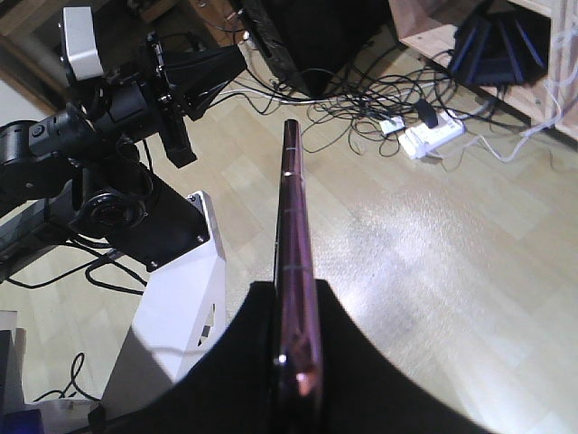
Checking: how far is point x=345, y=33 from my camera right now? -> Around 165 cm
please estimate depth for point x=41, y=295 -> Around 162 cm
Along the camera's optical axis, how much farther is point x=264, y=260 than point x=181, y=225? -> Around 90 cm
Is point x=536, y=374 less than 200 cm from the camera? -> Yes
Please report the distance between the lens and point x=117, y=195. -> Around 40 cm
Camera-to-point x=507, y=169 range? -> Around 129 cm
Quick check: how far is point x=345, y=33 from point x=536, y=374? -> Around 124 cm
